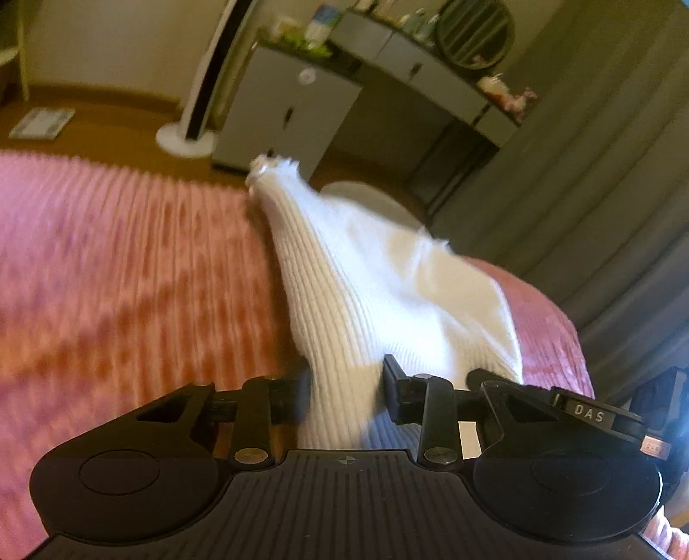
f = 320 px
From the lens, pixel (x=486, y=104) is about 43in away.
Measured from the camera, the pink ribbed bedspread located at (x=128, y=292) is 7in away.
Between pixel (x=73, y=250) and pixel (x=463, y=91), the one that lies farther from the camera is pixel (x=463, y=91).
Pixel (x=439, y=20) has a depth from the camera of 40in.
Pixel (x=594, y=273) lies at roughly 36in from the camera.
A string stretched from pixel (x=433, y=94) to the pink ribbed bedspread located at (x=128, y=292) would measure 48in.
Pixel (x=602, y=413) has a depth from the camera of 6in.
